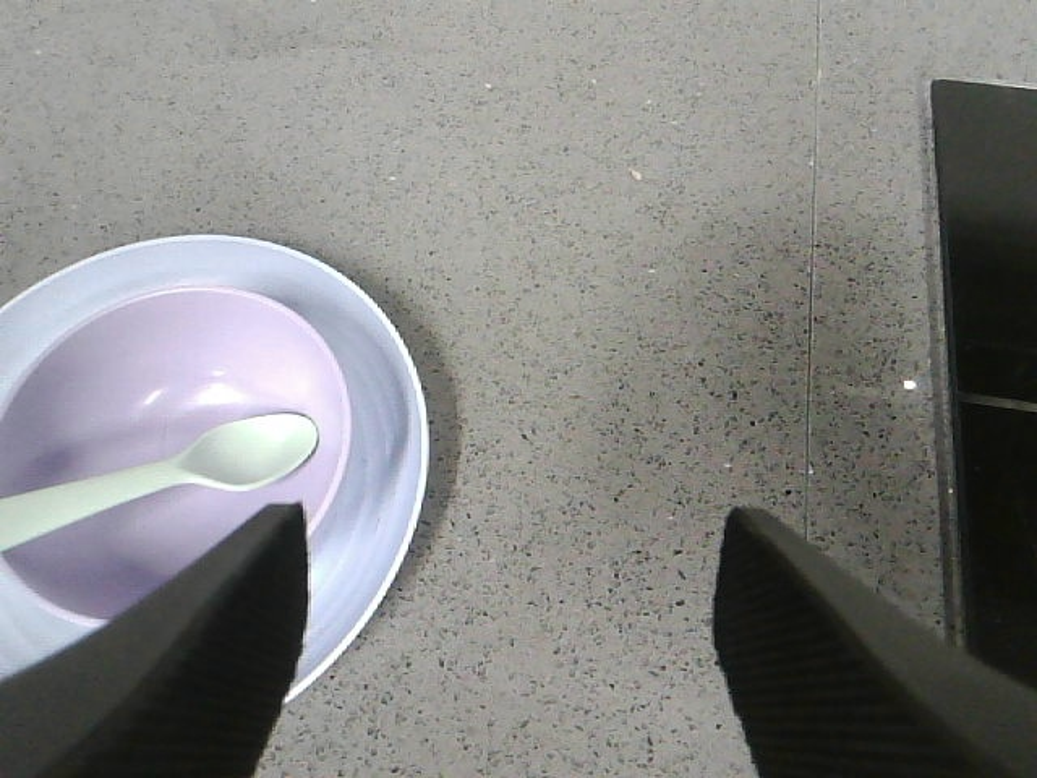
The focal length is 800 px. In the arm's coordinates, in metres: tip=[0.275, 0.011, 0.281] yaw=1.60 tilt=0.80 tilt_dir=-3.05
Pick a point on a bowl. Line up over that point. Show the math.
Bowl: at (167, 365)
Going straight down, the gripper lands at: (540, 664)
Offset right in the image ≈ -0.160 m
Offset up in the image ≈ 0.120 m
Image right, in the arm's axes = (cos(yaw), sin(yaw)) = (cos(1.60), sin(1.60)) = (-0.029, 1.000)
Image up, in the arm's axes = (-sin(yaw), cos(yaw)) = (-1.000, -0.029)
Move = offset right × image right + offset up × image up = -0.160 × (-0.029, 1.000) + 0.120 × (-1.000, -0.029) = (-0.115, -0.163) m
New position = tip + move = (0.275, 0.011) + (-0.115, -0.163) = (0.160, -0.152) m
Length of the move = √((-0.115)² + (-0.163)²) = 0.199 m
Lined up before the move (within 0.02 m)? 0.199 ≥ 0.02, so no
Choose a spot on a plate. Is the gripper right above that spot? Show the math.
Plate: at (358, 547)
Going straight down, the gripper lands at: (540, 664)
Offset right in the image ≈ -0.074 m
Offset up in the image ≈ 0.044 m
Image right, in the arm's axes = (cos(yaw), sin(yaw)) = (cos(1.60), sin(1.60)) = (-0.029, 1.000)
Image up, in the arm's axes = (-sin(yaw), cos(yaw)) = (-1.000, -0.029)
Move = offset right × image right + offset up × image up = -0.074 × (-0.029, 1.000) + 0.044 × (-1.000, -0.029) = (-0.042, -0.075) m
New position = tip + move = (0.275, 0.011) + (-0.042, -0.075) = (0.233, -0.064) m
Length of the move = √((-0.042)² + (-0.075)²) = 0.086 m
Lined up (within 0.02 m)? 0.086 ≥ 0.02, so no
